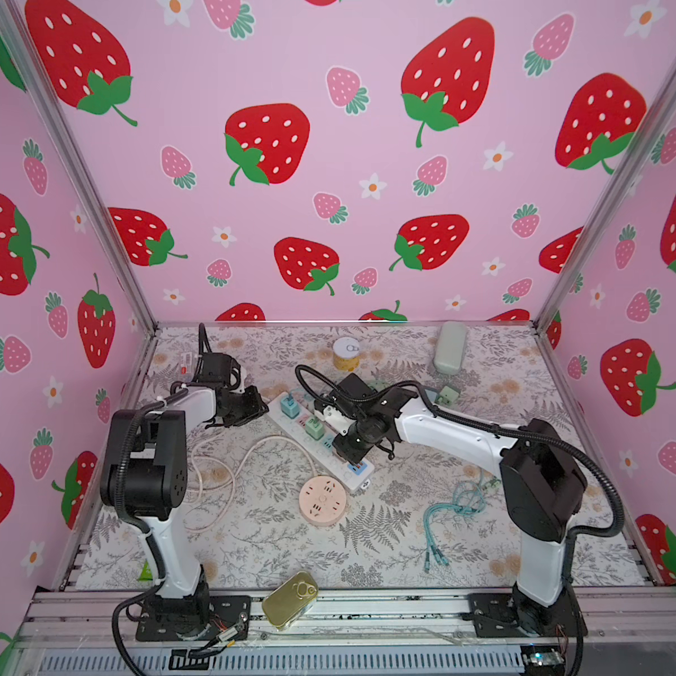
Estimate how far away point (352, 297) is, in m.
1.21
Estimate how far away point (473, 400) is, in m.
1.07
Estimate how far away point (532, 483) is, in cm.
48.4
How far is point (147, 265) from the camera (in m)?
1.12
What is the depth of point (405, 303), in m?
1.23
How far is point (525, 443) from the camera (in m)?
0.54
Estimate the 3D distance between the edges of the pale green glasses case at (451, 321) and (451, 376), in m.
0.19
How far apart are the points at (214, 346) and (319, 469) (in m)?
0.49
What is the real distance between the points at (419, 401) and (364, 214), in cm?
56.7
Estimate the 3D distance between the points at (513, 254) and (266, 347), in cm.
72.3
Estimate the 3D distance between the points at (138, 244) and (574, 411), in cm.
123.1
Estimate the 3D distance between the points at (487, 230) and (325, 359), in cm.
54.0
